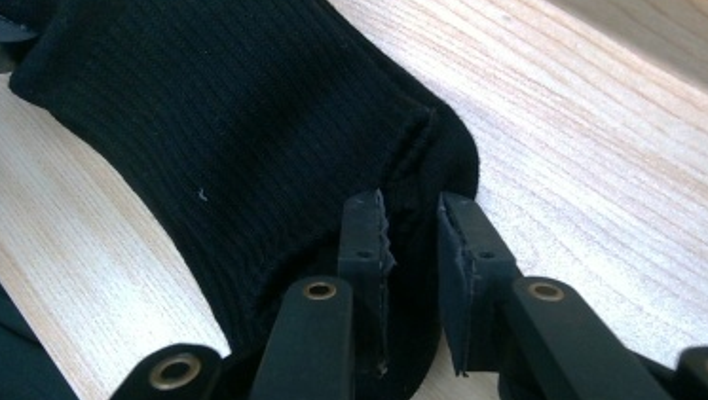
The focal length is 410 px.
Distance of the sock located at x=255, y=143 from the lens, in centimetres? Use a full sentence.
The sock located at x=255, y=143 appears at a camera distance of 11.3 cm.
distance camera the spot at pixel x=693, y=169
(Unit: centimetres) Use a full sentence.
The camera sees the spot at pixel x=693, y=169 at a depth of 10.9 cm.
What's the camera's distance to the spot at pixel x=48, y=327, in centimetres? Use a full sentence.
From the lens, the spot at pixel x=48, y=327 is about 15.3 cm away.
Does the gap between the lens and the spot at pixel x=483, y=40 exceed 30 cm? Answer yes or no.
no
